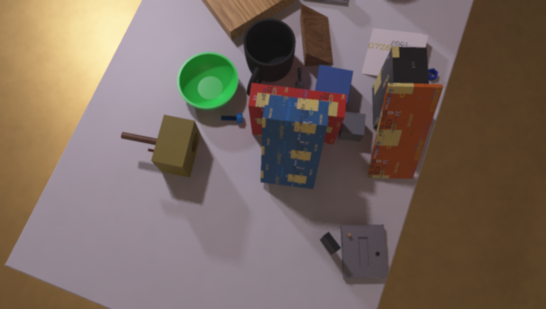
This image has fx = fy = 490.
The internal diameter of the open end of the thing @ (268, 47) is 6.9 centimeters.
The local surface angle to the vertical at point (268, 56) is 90°.
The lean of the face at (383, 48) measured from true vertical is 76°.
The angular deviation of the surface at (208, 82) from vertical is 90°.
